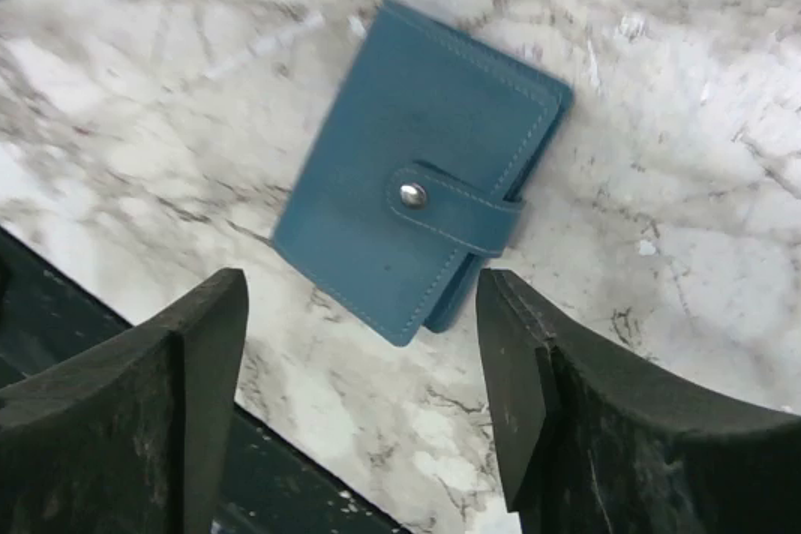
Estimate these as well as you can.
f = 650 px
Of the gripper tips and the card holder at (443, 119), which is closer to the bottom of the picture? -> The gripper tips are closer to the bottom edge than the card holder at (443, 119).
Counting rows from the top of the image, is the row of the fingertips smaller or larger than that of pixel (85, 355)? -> The row number is smaller for the fingertips.
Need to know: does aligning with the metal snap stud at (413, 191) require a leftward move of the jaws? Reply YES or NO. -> NO
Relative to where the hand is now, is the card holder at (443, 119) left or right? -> Right, no doubt.
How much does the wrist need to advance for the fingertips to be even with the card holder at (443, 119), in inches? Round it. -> It's 3 in.
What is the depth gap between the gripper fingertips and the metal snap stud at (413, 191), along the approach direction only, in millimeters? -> About 66 mm along the axis.
